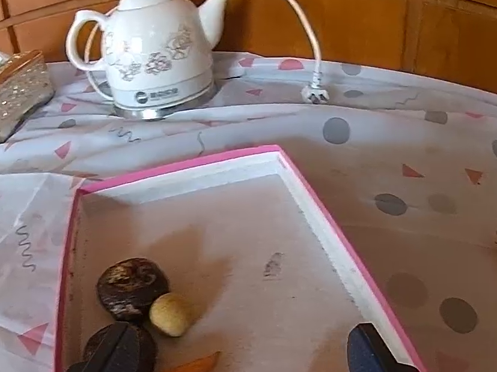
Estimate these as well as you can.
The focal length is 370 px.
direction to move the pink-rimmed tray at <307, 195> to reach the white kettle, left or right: left
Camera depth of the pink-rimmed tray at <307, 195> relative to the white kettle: closer.
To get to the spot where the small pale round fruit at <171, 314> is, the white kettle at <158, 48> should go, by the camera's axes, 5.9 cm right, 26.6 cm down and 19.0 cm back.
